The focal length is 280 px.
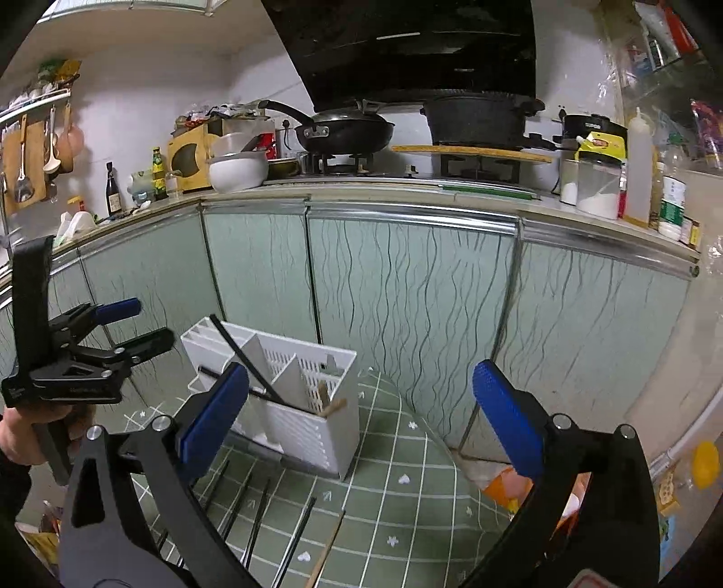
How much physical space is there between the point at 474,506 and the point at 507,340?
32.5 cm

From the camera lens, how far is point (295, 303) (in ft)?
2.441

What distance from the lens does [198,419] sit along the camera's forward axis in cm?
6.8

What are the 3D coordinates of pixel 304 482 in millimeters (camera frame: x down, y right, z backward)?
(270, -76, -314)

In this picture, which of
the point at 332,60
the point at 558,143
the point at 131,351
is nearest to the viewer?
the point at 131,351

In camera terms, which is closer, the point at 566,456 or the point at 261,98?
the point at 566,456

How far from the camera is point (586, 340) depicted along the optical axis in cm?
40.2

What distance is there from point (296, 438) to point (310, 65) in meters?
1.181

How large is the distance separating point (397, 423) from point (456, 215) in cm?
36.9

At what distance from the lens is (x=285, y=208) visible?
0.631m

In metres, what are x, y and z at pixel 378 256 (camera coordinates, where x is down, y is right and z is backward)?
(-0.067, 0.042, -0.571)

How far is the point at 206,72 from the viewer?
1.027 metres

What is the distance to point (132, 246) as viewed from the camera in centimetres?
59.8

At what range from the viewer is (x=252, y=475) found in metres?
0.315

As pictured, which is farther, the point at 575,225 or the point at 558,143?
the point at 558,143

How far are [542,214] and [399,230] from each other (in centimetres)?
27.2

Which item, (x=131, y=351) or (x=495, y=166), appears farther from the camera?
(x=495, y=166)

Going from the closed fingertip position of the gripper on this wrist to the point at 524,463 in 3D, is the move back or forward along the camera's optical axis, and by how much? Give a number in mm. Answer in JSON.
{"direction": "back", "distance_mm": 68}

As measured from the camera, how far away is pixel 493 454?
0.628m

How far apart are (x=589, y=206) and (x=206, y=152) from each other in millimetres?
1252

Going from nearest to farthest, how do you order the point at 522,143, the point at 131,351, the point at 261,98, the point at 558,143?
the point at 131,351 → the point at 522,143 → the point at 558,143 → the point at 261,98

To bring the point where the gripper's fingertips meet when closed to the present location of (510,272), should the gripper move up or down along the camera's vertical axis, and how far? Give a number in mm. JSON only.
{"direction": "up", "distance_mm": 66}

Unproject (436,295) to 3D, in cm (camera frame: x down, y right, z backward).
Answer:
(1.3, 15.5, -54.3)

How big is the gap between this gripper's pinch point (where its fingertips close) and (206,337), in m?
0.286

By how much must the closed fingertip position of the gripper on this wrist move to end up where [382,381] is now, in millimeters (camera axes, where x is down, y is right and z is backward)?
(141, 45, -382)

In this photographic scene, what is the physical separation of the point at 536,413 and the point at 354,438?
32.8cm

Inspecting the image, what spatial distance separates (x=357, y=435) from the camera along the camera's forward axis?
356mm
